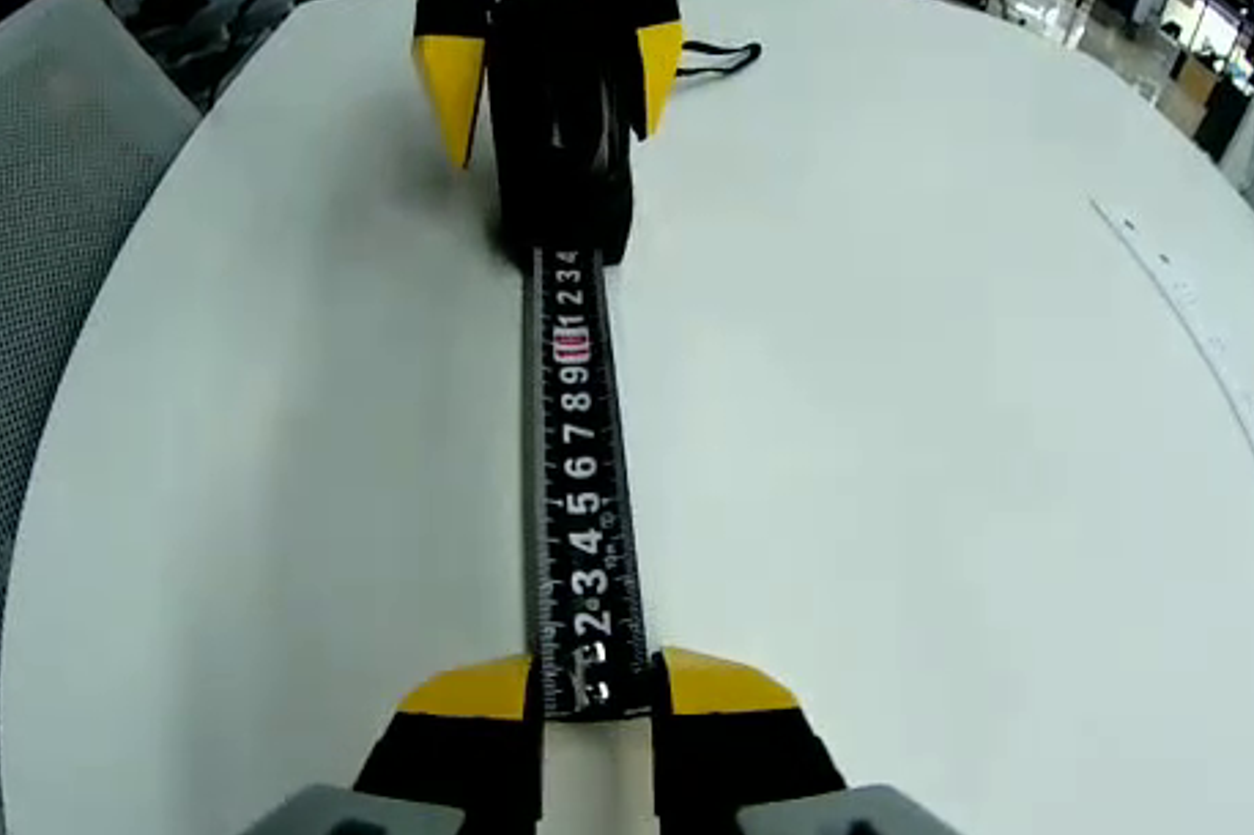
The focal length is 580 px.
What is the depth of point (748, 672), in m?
0.09
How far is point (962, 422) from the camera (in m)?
0.17
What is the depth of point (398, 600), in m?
0.13
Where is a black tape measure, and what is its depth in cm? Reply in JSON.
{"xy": [590, 644], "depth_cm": 11.6}
